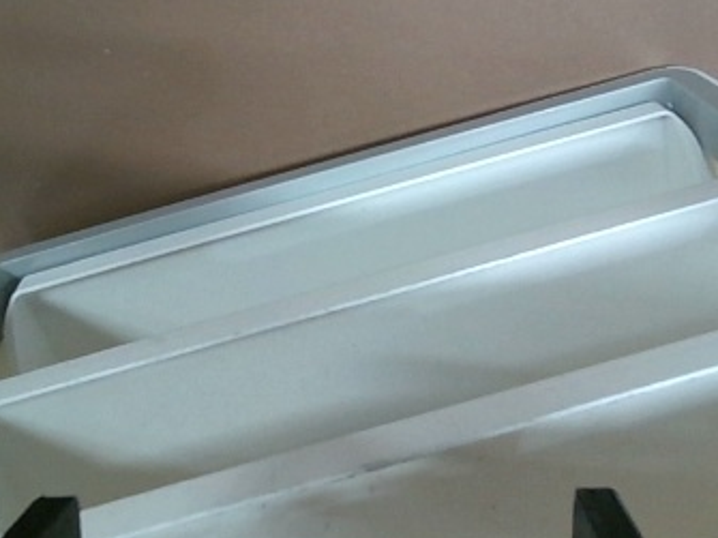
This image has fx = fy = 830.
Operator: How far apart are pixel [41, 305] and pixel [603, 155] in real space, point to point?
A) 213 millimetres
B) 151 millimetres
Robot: A
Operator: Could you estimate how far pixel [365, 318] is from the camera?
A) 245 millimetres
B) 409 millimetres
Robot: A
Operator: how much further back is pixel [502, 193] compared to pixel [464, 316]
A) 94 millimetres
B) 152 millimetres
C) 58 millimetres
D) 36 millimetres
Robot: C
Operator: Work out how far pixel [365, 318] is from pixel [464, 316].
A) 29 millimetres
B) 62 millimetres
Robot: A
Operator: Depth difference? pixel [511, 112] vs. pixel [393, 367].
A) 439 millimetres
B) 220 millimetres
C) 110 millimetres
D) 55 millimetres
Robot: D
